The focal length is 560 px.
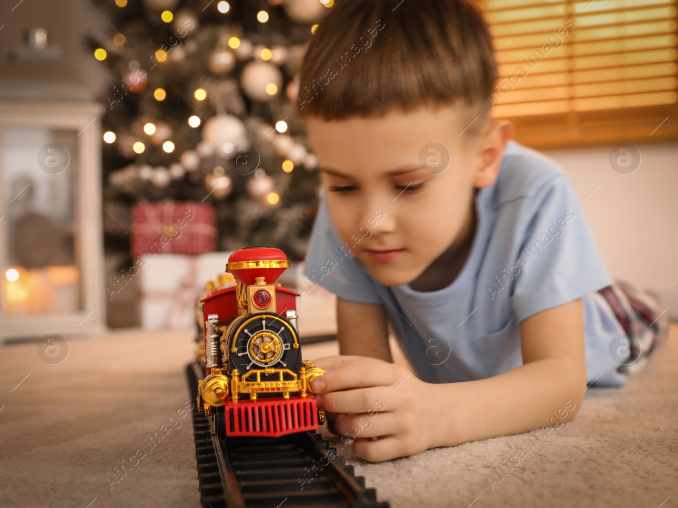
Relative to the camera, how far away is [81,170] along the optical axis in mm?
2534

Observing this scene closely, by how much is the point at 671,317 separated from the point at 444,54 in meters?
2.38

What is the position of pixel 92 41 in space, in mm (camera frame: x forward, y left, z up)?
(2821, 1247, 1073)

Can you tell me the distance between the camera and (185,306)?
2.77 meters

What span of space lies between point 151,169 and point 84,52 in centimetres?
105

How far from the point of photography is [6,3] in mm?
3108

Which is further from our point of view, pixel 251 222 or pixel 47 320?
pixel 251 222

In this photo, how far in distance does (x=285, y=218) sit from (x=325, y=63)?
199 cm

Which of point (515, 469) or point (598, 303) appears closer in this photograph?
point (515, 469)

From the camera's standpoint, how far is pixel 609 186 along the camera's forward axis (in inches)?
107

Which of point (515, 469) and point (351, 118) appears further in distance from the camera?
point (351, 118)

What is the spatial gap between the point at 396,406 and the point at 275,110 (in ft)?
7.98

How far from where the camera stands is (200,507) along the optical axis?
54cm

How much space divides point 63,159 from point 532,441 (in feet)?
7.90

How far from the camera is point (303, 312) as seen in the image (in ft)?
8.55

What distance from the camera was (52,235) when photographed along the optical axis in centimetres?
248

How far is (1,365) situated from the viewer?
63.6 inches

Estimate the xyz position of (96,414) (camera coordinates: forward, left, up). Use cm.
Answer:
(97, 42, -28)

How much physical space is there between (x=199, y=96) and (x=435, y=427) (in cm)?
244

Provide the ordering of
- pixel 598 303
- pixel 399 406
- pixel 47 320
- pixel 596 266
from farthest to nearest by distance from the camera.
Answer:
pixel 47 320
pixel 598 303
pixel 596 266
pixel 399 406

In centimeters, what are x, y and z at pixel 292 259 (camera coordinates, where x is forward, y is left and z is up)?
(285, 24, -3)

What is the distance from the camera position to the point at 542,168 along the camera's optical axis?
944mm

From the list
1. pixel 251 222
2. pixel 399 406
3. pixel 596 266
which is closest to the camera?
pixel 399 406
